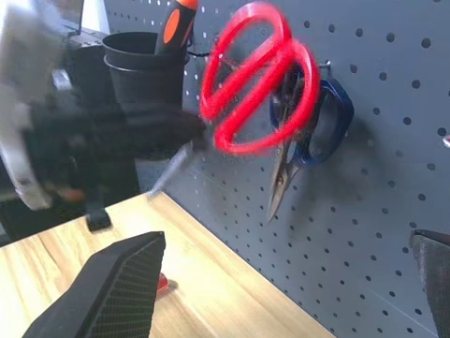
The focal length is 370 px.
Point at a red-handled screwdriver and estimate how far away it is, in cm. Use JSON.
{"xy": [178, 21], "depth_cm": 35.4}
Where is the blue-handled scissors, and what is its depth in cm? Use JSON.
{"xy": [305, 156], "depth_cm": 30.1}
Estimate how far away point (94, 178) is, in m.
0.25
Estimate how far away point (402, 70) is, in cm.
23.2
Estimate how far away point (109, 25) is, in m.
0.57
